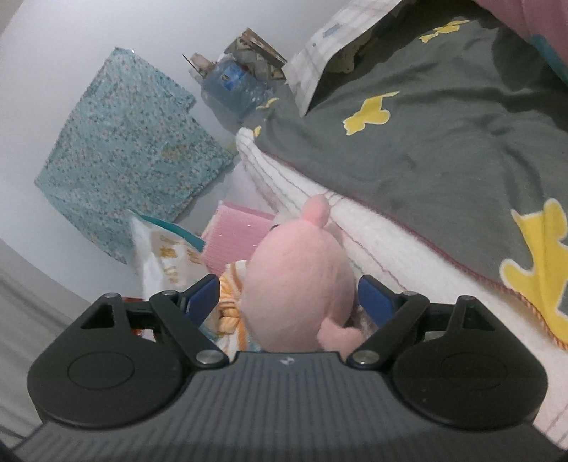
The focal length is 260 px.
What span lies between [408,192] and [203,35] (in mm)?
1774

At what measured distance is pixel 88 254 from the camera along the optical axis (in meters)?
1.669

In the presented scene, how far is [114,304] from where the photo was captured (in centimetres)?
7.1

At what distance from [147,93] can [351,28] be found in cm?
164.1

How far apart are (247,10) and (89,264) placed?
2.166 meters

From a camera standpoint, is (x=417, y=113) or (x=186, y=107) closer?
(x=417, y=113)

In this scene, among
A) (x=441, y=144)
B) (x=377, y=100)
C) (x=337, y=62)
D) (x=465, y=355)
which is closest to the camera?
(x=465, y=355)

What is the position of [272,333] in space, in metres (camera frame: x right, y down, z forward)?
(-0.008, 0.062, 0.131)

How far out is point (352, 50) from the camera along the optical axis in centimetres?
29.5

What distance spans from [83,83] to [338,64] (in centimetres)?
192.9

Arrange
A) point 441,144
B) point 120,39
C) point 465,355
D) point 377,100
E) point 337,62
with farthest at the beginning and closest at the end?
point 120,39
point 337,62
point 377,100
point 441,144
point 465,355

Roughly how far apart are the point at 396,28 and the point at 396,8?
31 millimetres

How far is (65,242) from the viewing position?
60.37 inches

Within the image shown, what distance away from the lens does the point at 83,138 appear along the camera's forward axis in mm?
1411

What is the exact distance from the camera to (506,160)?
0.368 ft

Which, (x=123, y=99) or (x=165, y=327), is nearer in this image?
(x=165, y=327)

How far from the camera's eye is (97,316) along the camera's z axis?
6.7cm

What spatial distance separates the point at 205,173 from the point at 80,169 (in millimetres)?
997

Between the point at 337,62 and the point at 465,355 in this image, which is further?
the point at 337,62

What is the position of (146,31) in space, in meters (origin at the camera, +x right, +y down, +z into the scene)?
(-0.940, -1.235, 1.247)

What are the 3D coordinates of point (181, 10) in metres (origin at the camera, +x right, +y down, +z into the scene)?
(-0.699, -1.367, 1.237)

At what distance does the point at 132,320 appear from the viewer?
7.2 centimetres

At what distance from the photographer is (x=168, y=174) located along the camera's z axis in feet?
5.525
